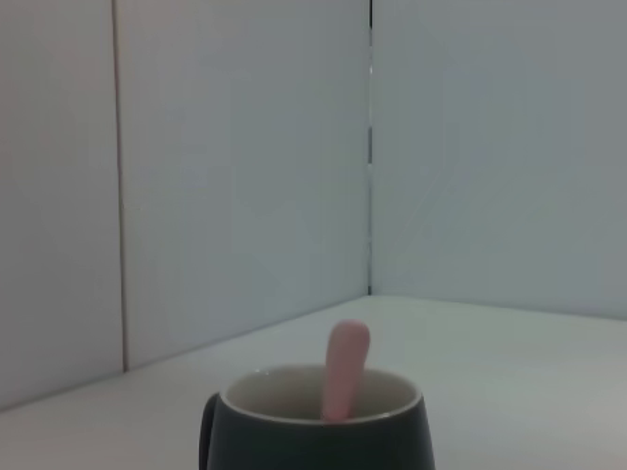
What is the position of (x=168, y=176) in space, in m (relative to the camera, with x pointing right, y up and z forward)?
(-0.121, 0.049, 0.686)

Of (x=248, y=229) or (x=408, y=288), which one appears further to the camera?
(x=408, y=288)

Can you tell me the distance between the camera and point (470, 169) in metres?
0.904

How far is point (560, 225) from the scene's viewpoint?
33.84 inches

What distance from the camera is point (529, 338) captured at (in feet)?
2.538

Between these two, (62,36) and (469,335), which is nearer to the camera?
(62,36)

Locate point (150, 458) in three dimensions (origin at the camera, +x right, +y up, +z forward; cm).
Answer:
(-9.7, -13.4, 49.5)

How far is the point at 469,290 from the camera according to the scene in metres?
0.922

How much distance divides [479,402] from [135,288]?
0.921ft

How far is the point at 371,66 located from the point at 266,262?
0.933 feet

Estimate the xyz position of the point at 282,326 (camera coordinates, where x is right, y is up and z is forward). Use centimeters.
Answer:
(-3.1, -9.1, 82.7)

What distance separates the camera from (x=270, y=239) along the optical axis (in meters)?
0.813

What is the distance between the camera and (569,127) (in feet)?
2.763

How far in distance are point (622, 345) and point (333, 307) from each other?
303 mm

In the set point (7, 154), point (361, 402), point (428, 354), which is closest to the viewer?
point (361, 402)

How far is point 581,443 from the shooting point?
0.511m

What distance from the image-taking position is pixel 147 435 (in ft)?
1.747

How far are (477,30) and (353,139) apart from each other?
0.570 ft

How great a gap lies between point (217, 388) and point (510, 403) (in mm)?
214

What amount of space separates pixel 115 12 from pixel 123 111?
0.241 ft

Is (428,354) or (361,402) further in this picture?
(428,354)

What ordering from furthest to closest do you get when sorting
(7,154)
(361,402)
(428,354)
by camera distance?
(428,354) → (7,154) → (361,402)

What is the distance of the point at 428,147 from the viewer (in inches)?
36.52
